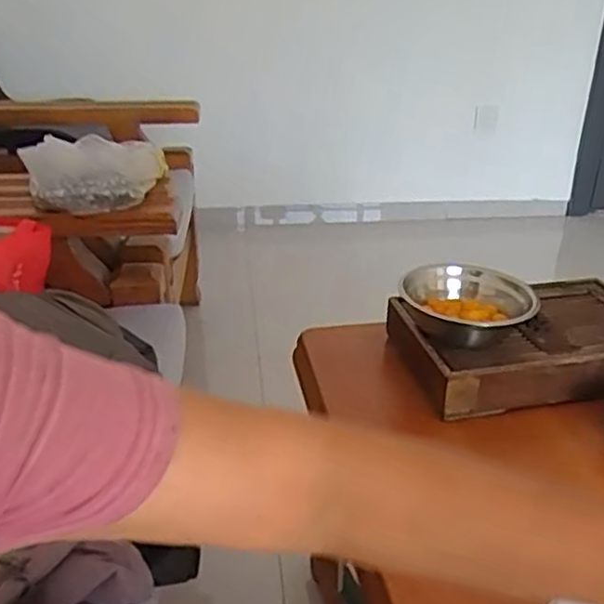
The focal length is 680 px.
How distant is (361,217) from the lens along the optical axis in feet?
9.232

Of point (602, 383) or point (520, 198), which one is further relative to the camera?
point (520, 198)

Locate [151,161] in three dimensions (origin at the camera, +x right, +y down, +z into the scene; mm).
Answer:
(-252, -237, 1165)

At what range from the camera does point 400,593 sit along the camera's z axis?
572 mm

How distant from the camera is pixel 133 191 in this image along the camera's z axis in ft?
3.556

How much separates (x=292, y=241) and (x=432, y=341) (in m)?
1.830

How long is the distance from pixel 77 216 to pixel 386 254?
1711mm

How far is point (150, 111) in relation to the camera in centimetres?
177.5

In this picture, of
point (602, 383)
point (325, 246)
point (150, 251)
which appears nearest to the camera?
point (602, 383)

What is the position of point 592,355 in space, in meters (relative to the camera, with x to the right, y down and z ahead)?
(0.347, 0.064, 0.803)

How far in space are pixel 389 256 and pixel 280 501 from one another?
2373 mm

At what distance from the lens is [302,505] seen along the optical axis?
0.991ft

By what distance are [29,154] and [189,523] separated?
37.28 inches

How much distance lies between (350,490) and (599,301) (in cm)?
76.3

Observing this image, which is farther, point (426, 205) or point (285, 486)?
point (426, 205)

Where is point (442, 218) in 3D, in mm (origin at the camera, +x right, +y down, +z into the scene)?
(585, -345, 2828)

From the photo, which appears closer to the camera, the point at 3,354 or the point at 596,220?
the point at 3,354

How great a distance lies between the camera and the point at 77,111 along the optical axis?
71.78 inches

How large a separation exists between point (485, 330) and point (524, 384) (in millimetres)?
78

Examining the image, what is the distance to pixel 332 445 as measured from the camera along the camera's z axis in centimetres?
31.3

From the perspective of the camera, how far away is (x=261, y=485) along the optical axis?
0.294 m

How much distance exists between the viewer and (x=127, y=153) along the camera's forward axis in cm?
115.1

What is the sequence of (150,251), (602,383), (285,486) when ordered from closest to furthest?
(285,486) < (602,383) < (150,251)
